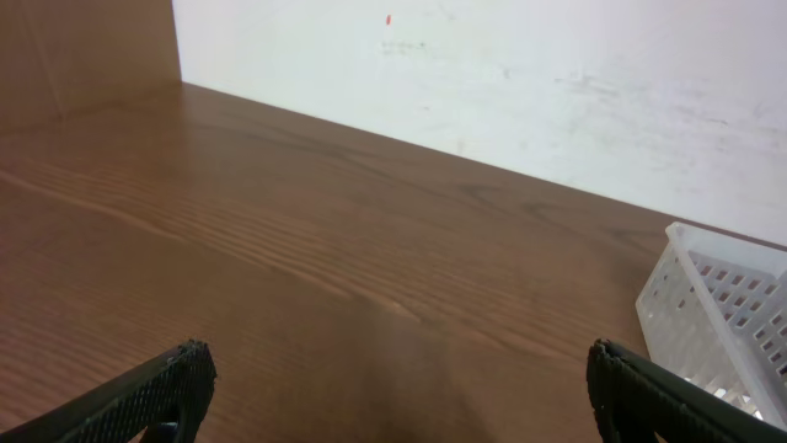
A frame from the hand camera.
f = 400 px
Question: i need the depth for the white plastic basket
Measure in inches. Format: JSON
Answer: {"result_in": 10.4}

